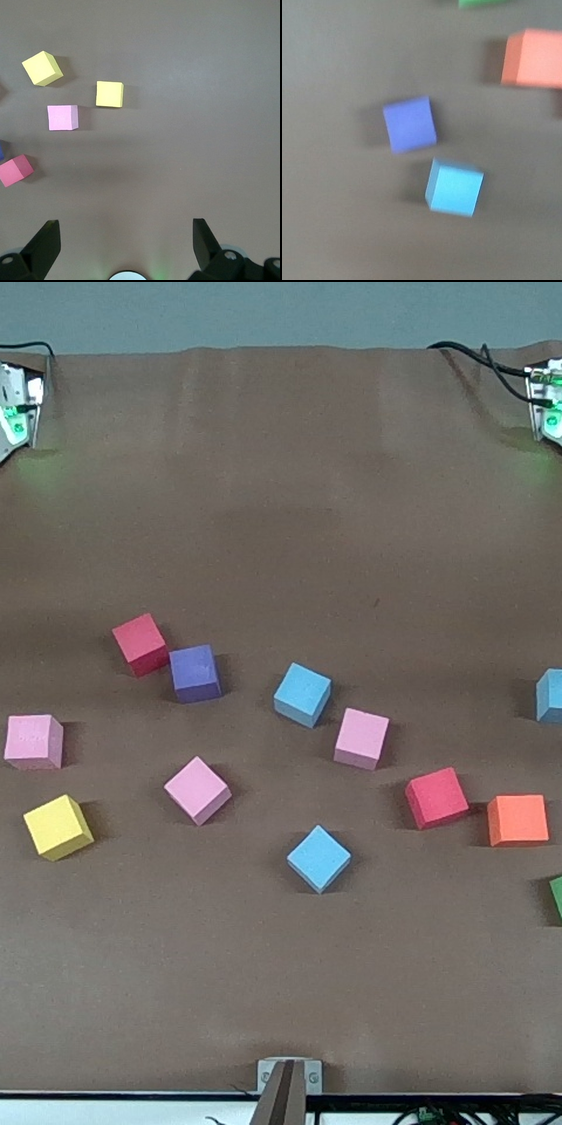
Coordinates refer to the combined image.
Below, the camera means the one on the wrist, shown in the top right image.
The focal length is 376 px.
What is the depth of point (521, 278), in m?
0.610
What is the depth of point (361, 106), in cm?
53.8
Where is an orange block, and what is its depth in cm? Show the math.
Position in the image: (537, 57)
Endpoints: (535, 86), (539, 29)
Apparent span = sqrt((539 - 535)^2 + (86 - 29)^2) = 57 px
Real span: about 6.7 cm
Depth = focal length * real span / apparent span = 376 * 6.7 / 57 = 44.2 cm
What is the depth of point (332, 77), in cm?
52.7
